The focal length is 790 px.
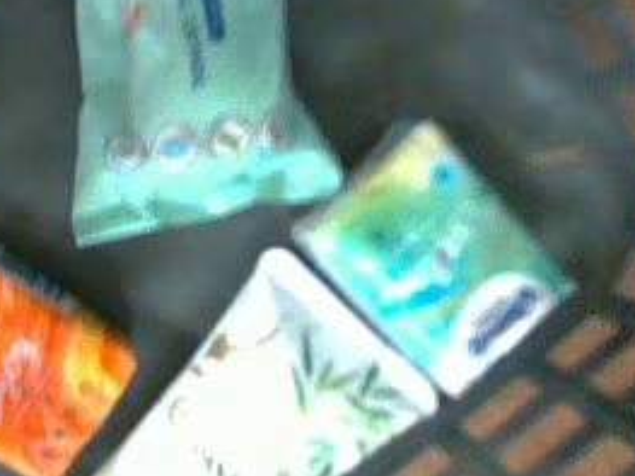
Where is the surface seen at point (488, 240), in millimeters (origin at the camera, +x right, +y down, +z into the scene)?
(51, 1, 256)

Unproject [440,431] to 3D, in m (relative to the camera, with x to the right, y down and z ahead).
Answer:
(0.040, 0.066, 0.273)

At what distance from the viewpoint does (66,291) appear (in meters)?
0.254

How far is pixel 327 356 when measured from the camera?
0.258 meters

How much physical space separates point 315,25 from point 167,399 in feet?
0.433

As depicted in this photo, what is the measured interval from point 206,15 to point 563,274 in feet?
0.471

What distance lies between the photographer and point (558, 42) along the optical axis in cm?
27.0

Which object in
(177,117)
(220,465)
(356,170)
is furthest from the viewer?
(356,170)

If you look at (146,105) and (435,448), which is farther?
(435,448)

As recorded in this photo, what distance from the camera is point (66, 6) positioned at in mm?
245

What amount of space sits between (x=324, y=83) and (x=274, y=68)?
0.042 metres

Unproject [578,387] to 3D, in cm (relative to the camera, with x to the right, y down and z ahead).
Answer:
(7.7, 4.6, 25.4)

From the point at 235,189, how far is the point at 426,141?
0.199ft

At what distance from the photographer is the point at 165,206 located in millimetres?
229

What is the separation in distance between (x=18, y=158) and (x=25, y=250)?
0.100 ft

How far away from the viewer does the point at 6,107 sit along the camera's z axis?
0.802ft

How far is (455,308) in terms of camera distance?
25.6 cm

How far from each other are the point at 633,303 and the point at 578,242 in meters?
0.030

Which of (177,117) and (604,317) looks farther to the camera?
(604,317)

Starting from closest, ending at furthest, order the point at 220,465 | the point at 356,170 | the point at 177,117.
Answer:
the point at 177,117 < the point at 220,465 < the point at 356,170

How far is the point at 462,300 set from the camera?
0.839ft

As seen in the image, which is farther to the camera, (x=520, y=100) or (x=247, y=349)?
(x=520, y=100)

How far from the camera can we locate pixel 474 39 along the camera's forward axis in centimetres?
27.4
